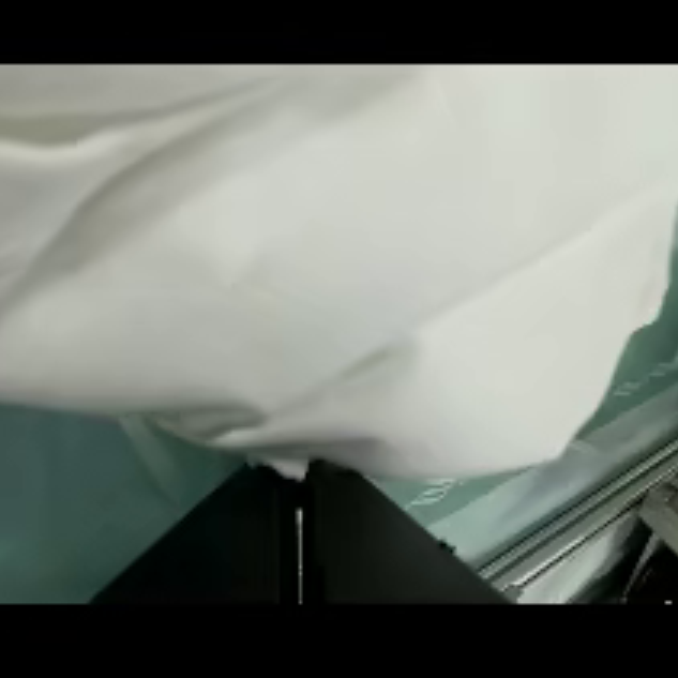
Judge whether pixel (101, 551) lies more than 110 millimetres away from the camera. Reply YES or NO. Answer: YES.
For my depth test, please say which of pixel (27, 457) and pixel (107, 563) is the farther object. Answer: pixel (107, 563)
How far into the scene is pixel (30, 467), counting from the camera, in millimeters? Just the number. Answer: 159
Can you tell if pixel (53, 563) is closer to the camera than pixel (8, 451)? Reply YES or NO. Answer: NO.
